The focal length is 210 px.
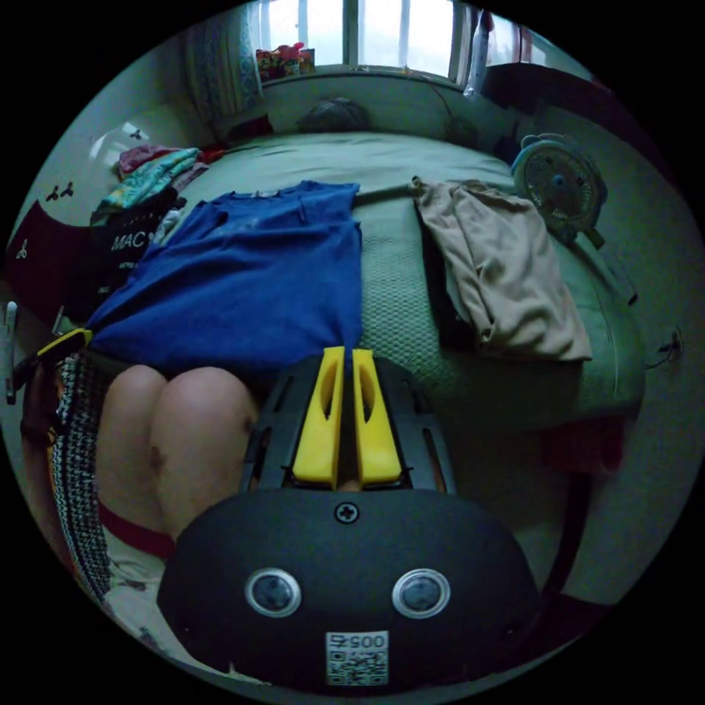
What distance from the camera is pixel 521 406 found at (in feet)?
0.744

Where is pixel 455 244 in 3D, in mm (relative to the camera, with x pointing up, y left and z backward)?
(141, -125, -217)

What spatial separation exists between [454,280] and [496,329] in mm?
86

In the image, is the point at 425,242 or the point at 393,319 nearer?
the point at 393,319

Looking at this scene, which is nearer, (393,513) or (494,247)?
(393,513)

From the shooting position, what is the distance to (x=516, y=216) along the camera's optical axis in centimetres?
26.4

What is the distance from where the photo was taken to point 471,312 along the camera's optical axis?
0.609 feet

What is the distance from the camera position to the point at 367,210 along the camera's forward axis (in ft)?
1.073

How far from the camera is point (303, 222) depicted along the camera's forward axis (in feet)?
1.001

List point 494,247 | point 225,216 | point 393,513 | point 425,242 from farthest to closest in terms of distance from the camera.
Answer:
point 225,216 → point 425,242 → point 494,247 → point 393,513

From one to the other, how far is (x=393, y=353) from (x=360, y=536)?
200mm

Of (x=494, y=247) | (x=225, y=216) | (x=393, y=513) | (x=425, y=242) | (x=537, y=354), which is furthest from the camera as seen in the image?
(x=225, y=216)

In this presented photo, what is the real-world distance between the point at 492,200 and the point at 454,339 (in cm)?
31.3

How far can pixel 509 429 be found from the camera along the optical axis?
24.2 cm

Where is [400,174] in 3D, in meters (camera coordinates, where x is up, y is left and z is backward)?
(0.480, -0.117, -0.406)

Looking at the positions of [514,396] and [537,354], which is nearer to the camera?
[537,354]

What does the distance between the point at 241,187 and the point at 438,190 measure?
1.660 feet

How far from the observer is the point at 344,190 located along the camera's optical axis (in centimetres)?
33.4

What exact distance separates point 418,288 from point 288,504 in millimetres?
266

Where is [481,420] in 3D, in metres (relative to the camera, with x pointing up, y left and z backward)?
(-0.083, -0.166, -0.234)

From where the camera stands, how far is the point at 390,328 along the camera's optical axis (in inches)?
9.25

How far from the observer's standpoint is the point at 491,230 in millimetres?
229

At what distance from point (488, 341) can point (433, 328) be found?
0.073m
